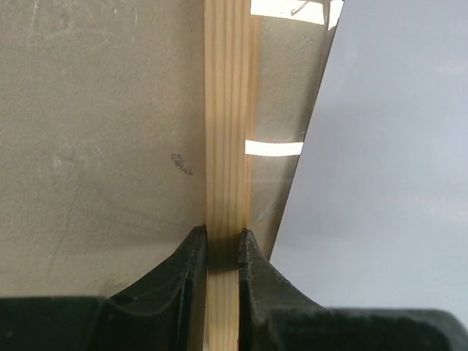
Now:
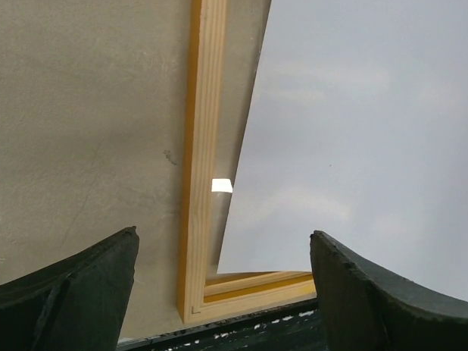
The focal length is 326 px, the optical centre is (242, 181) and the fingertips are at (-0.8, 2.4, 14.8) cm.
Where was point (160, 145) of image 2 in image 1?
[165, 148]
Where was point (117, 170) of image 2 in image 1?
[104, 184]
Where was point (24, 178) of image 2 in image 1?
out of view
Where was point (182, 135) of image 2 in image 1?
[198, 131]
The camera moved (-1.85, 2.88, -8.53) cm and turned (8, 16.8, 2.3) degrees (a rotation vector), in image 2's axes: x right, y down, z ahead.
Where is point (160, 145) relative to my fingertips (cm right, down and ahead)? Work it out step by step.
In image 1: (165, 148)
Lens distortion: small
Without the rotation = (165, 148) rotated by (-8, -16.8, -2.3) degrees = (53, 198)
Disparity in x = 53 - 160 = -107 px
Pixels from centre = 53 - 242 = -189 px
Depth = (focal length * move right - pixels from centre * move ahead) / disparity = (326 * (-1.85) - (-189) * (-8.53)) / (-107) = (-603.1 - 1612.17) / (-107) = -2215.27 / (-107) = 20.7 cm
Right of the camera = (x - centre x) * depth / focal length = (160 - 242) * 20.7 / 326 = -5.2 cm
Down from the camera = (y - centre y) * depth / focal length = (145 - 181) * 20.7 / 326 = -2.3 cm
From the fingertips = (right, down, depth) - fingertips = (-5.2, -2.3, 20.7) - (-0.8, 2.4, 14.8) = (-4.4, -4.7, 5.9) cm
Between the fingers? no
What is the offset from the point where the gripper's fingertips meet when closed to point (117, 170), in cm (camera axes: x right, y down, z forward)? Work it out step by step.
In image 1: (104, 184)
Lens distortion: small
Without the rotation = (104, 184) rotated by (-8, -16.8, -2.3) degrees = (-31, 244)
Disparity in x = -31 - 117 = -148 px
Pixels from centre = -31 - 242 = -273 px
Depth = (focal length * move right - pixels from centre * move ahead) / disparity = (326 * (-1.85) - (-273) * (-8.53)) / (-148) = (-603.1 - 2328.69) / (-148) = -2931.79 / (-148) = 19.8 cm
Right of the camera = (x - centre x) * depth / focal length = (117 - 242) * 19.8 / 326 = -7.6 cm
Down from the camera = (y - centre y) * depth / focal length = (170 - 181) * 19.8 / 326 = -0.7 cm
From the fingertips = (right, down, depth) - fingertips = (-7.6, -0.7, 19.8) - (-0.8, 2.4, 14.8) = (-6.8, -3.1, 5.0) cm
Between the fingers? no
